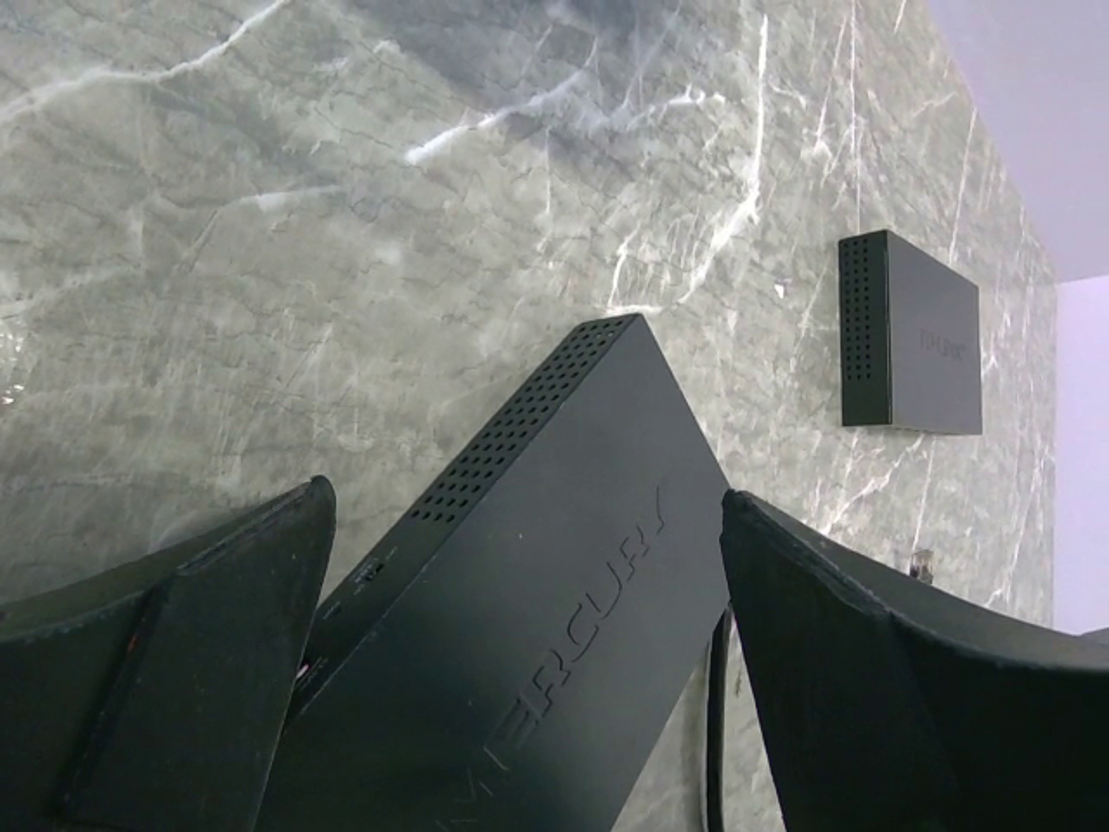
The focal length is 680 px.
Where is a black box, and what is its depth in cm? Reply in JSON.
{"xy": [910, 354], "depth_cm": 35.4}
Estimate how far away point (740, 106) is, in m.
0.294
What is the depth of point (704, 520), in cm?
21.2
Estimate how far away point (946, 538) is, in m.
0.461
